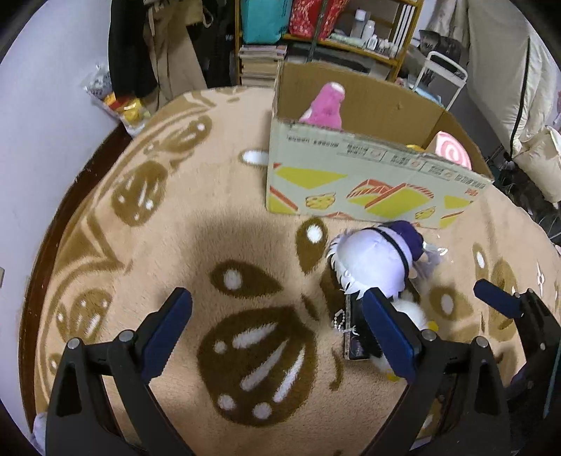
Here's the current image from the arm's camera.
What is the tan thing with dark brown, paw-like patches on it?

A rug

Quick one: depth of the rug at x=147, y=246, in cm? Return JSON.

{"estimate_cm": 20.4}

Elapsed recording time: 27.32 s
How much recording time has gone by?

27.32 s

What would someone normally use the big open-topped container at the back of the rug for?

Storing or carrying things

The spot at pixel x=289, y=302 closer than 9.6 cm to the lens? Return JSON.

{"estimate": false}

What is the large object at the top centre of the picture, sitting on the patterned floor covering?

It is an open box with yellow and orange shapes on its side.

